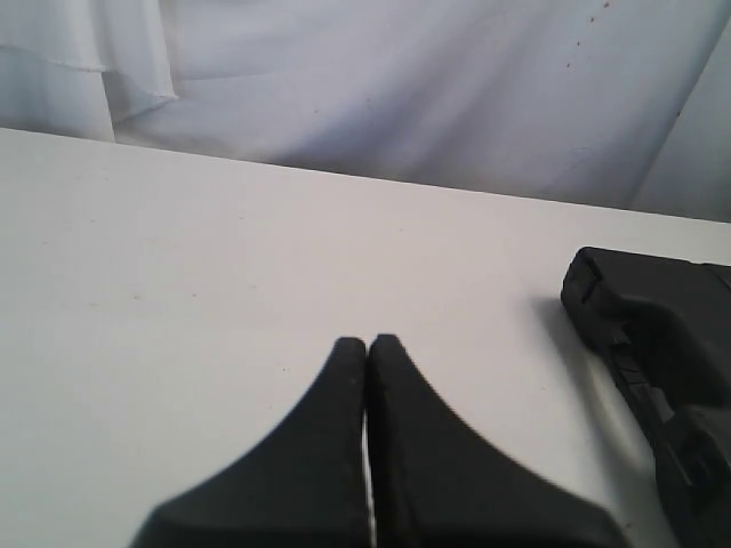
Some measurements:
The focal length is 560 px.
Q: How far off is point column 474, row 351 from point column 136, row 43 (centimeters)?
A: 60.4 centimeters
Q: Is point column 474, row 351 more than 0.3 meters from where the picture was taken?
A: Yes
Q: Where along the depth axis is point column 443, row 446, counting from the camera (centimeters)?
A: 7.4 centimeters
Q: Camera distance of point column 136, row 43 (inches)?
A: 29.3 inches
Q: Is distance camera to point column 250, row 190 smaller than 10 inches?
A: No
